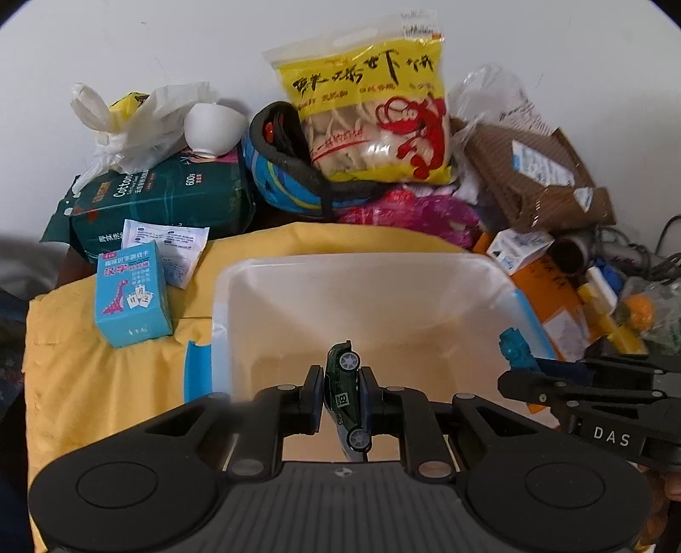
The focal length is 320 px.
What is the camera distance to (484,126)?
39.6 centimetres

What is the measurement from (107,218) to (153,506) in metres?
0.416

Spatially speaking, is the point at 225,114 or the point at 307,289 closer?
the point at 307,289

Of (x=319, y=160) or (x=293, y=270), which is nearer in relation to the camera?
(x=293, y=270)

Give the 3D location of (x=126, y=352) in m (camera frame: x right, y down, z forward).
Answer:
(-0.238, 0.057, 0.294)

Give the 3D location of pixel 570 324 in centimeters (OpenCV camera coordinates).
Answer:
(29.5, 3.0, 32.7)

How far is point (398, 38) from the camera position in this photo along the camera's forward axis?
35.4 cm

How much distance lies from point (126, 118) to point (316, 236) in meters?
0.290

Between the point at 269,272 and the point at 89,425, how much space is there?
249 mm

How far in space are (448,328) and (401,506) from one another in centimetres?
33.2

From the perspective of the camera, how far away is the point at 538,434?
0.065 m

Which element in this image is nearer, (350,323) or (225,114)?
(350,323)

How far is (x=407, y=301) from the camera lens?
317 millimetres

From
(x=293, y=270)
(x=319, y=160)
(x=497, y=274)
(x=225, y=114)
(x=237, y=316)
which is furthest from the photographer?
(x=319, y=160)

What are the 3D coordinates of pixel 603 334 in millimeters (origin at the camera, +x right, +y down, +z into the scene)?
(364, 45, 324)

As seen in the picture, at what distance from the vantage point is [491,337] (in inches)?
11.80

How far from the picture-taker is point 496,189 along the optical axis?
353 millimetres

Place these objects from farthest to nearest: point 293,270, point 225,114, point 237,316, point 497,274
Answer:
point 225,114
point 497,274
point 293,270
point 237,316

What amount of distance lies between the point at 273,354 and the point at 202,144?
0.993 feet

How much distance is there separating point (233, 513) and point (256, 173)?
1.387ft

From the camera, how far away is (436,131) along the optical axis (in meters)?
0.378

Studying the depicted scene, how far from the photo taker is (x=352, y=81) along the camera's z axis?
0.372 meters

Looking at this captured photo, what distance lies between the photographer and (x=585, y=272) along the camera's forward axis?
370 mm
